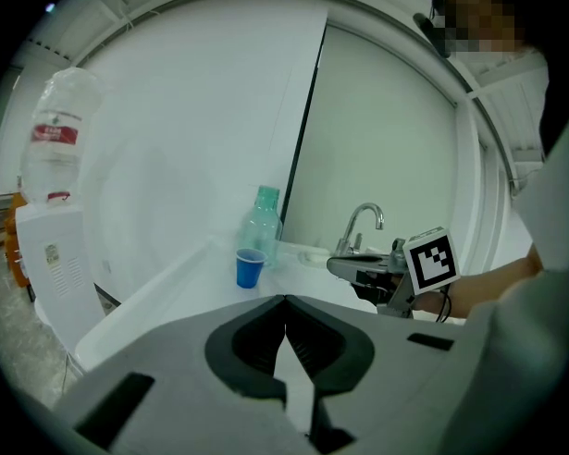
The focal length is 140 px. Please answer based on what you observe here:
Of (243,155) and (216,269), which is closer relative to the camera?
(216,269)

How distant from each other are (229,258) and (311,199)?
460 millimetres

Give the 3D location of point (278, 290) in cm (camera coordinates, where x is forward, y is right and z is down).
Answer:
(30.8, -1.3, 14.8)

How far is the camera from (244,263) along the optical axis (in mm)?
281

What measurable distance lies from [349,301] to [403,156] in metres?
0.93

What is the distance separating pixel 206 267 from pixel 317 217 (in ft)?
1.75

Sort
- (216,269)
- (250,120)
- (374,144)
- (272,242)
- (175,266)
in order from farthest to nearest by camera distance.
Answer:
(374,144) → (250,120) → (272,242) → (216,269) → (175,266)

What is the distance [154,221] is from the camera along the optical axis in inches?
19.87

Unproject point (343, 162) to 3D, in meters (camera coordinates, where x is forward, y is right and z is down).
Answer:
(0.647, 0.303, -0.334)

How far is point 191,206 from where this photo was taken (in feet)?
1.66

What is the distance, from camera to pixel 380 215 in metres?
0.37

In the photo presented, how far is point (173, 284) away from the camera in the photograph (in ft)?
0.72

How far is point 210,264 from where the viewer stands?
0.34m

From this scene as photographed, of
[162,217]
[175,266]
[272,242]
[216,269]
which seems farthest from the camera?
[162,217]

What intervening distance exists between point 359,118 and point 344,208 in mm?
526

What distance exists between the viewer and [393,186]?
0.69 metres

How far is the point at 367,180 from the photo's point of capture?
2.204ft

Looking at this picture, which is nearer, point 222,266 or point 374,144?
point 222,266

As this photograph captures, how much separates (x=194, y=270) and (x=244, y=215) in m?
0.28

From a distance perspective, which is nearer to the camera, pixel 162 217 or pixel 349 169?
pixel 162 217

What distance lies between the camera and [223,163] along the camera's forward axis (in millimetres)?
482

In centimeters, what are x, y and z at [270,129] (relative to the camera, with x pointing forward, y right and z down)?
(46.3, -5.2, -36.9)

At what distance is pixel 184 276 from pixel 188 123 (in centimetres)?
60.9
